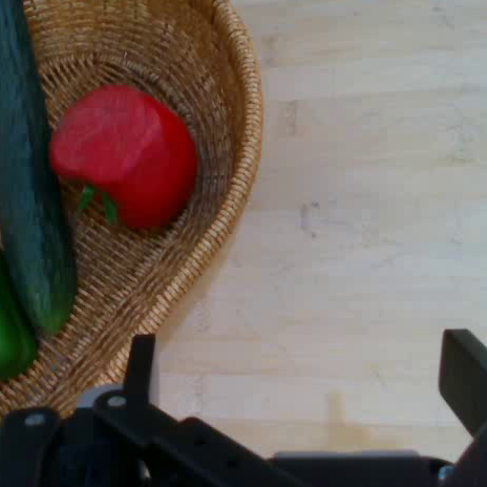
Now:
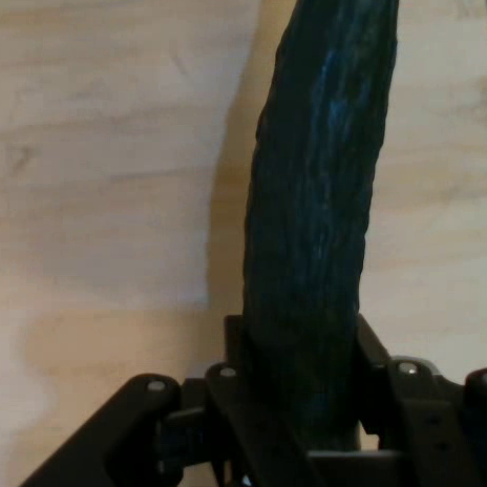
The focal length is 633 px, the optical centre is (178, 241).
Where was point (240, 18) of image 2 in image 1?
out of view
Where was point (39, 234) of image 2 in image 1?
out of view
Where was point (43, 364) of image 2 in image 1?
out of view
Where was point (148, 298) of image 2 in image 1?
out of view
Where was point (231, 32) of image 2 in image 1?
out of view
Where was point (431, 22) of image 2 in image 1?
out of view
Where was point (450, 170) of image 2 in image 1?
out of view
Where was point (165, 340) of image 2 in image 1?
out of view
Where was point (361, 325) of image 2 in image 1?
out of view
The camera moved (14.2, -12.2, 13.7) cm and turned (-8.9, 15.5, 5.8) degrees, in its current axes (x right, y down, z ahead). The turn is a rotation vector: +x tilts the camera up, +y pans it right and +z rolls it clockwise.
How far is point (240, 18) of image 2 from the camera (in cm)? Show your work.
Same point in image 1: out of view, so can't triangulate
Estimated depth ≈ 26.1 cm
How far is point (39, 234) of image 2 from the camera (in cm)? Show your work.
Same point in image 1: out of view, so can't triangulate
Estimated depth ≈ 24.9 cm
